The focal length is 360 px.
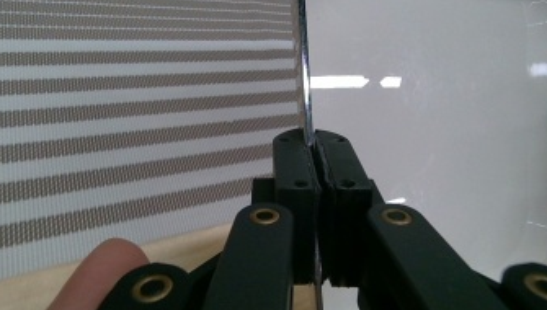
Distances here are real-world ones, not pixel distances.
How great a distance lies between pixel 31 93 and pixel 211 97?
11.1cm

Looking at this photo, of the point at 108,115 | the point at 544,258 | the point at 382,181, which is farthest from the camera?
the point at 108,115

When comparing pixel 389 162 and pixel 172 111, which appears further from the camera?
pixel 172 111

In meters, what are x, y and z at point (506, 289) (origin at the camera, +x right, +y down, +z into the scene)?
(0.036, 0.021, 0.055)

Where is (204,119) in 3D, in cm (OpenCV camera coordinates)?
(-4.8, -2.5, 24.8)

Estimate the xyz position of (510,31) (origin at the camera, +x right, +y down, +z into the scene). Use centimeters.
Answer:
(12.1, -6.3, 17.6)

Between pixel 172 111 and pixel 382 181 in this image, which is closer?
pixel 382 181

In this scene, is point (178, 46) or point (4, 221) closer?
point (4, 221)

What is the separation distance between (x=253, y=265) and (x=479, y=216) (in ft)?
0.494

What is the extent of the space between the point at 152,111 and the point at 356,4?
148 millimetres

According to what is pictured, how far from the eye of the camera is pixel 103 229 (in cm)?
19.0

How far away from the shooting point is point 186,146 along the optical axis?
0.763 feet

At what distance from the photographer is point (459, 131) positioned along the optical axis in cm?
16.7

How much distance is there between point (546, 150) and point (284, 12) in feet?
0.829

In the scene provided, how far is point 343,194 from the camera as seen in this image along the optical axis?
3.02 inches

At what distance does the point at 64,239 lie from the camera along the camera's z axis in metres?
0.181

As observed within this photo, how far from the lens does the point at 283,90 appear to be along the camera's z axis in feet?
0.953

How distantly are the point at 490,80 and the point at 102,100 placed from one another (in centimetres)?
22.4

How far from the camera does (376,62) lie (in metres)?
0.155

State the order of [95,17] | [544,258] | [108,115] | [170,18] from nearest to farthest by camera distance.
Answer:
[544,258] < [108,115] < [95,17] < [170,18]

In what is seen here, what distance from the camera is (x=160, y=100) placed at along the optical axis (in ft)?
0.797

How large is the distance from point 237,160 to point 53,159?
0.353ft

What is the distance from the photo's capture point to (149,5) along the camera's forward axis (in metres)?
0.284
